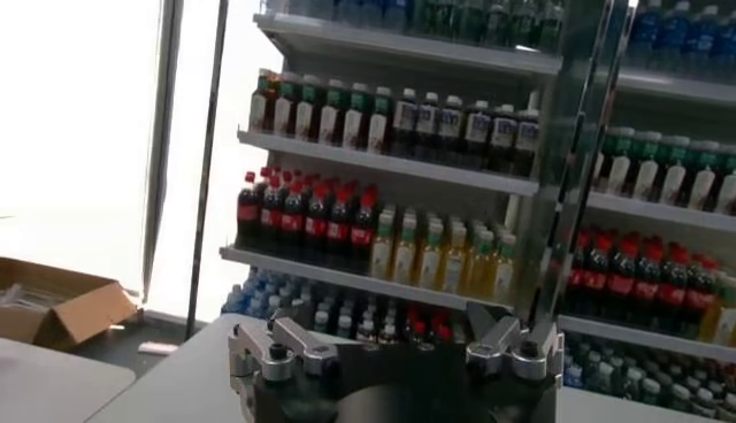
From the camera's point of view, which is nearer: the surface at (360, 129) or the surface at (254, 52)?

The surface at (360, 129).

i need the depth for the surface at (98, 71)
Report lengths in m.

1.81 m.

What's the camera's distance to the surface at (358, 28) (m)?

1.09 m.

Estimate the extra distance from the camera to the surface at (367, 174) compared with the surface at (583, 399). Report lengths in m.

0.88 m.

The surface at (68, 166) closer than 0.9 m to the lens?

No.

